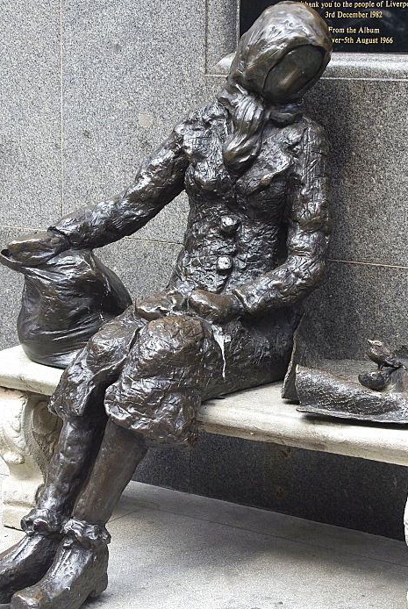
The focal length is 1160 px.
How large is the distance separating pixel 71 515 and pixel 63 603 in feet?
1.06

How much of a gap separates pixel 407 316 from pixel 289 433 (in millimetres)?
932

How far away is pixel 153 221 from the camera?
5.34 m

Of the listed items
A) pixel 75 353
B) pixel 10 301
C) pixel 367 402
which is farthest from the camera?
pixel 10 301

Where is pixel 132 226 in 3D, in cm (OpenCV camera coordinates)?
(-30, -32, 480)

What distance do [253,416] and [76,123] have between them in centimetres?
201

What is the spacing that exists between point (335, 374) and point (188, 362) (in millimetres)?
569

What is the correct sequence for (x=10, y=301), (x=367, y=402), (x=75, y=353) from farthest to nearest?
(x=10, y=301), (x=75, y=353), (x=367, y=402)

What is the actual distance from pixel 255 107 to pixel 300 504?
1775 mm

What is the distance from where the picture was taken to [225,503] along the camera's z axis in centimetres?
529

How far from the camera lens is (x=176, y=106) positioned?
5183mm

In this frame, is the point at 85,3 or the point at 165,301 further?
the point at 85,3

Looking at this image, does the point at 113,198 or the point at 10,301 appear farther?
the point at 10,301

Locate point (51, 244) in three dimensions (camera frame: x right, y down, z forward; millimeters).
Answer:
(-619, -244, 4704)

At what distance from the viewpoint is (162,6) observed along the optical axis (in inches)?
202

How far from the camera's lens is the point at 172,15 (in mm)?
5123

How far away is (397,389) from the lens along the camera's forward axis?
13.4 feet

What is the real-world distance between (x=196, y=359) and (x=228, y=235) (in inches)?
28.6

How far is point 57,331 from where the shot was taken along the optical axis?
185 inches

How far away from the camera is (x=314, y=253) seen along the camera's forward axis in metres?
4.36

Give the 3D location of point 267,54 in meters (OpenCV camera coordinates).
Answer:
(0.24, -0.94, 4.34)

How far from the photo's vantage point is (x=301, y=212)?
4392 mm

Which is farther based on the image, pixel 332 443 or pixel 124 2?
pixel 124 2
